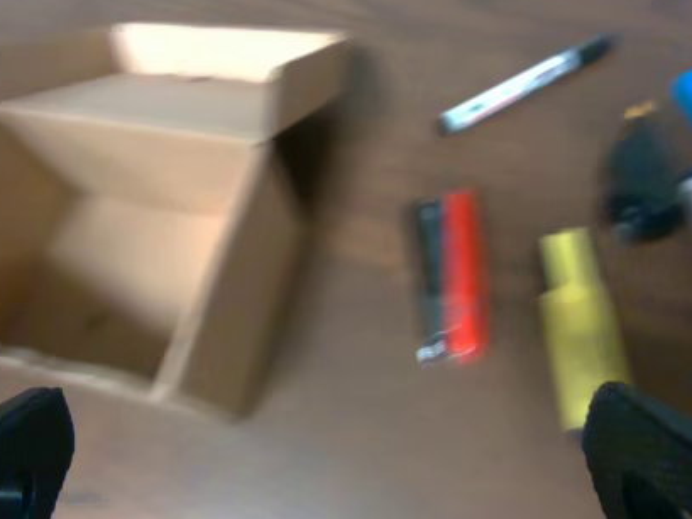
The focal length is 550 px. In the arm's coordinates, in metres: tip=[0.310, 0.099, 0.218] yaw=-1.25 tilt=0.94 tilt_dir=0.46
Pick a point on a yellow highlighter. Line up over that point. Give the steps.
Yellow highlighter: pixel (584, 340)
Going straight down, the gripper lands at: (401, 491)
Error right in the picture ≈ 0.104 m
Error up in the picture ≈ 0.073 m
Picture right, in the arm's axes = (cos(yaw), sin(yaw)) = (cos(-1.25), sin(-1.25)) = (0.315, -0.949)
Picture up, in the arm's axes = (-sin(yaw), cos(yaw)) = (0.949, 0.315)
Move = error right × picture right + error up × picture up = 0.104 × (0.315, -0.949) + 0.073 × (0.949, 0.315) = (0.102, -0.076) m
Target = tip + move = (0.310, 0.099) + (0.102, -0.076) = (0.412, 0.023) m
Length of the move = √(0.102² + (-0.076)²) = 0.127 m
Already lined up (within 0.02 m)? 0.127 ≥ 0.02, so no
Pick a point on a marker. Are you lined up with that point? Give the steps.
Marker: pixel (581, 56)
Going straight down, the gripper lands at: (401, 491)
Error right in the picture ≈ 0.144 m
Error up in the picture ≈ 0.275 m
Picture right, in the arm's axes = (cos(yaw), sin(yaw)) = (cos(-1.25), sin(-1.25)) = (0.315, -0.949)
Picture up, in the arm's axes = (-sin(yaw), cos(yaw)) = (0.949, 0.315)
Move = error right × picture right + error up × picture up = 0.144 × (0.315, -0.949) + 0.275 × (0.949, 0.315) = (0.306, -0.050) m
Target = tip + move = (0.310, 0.099) + (0.306, -0.050) = (0.616, 0.049) m
Length of the move = √(0.306² + (-0.050)²) = 0.310 m
Lined up (within 0.02 m)? 0.310 ≥ 0.02, so no
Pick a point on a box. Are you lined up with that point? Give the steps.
Box: pixel (92, 261)
Going straight down, the gripper lands at: (401, 491)
Error right in the picture ≈ -0.212 m
Error up in the picture ≈ 0.149 m
Picture right, in the arm's axes = (cos(yaw), sin(yaw)) = (cos(-1.25), sin(-1.25)) = (0.315, -0.949)
Picture up, in the arm's axes = (-sin(yaw), cos(yaw)) = (0.949, 0.315)
Move = error right × picture right + error up × picture up = -0.212 × (0.315, -0.949) + 0.149 × (0.949, 0.315) = (0.075, 0.248) m
Target = tip + move = (0.310, 0.099) + (0.075, 0.248) = (0.385, 0.347) m
Length of the move = √(0.075² + 0.248²) = 0.259 m
Lined up (within 0.02 m)? 0.259 ≥ 0.02, so no
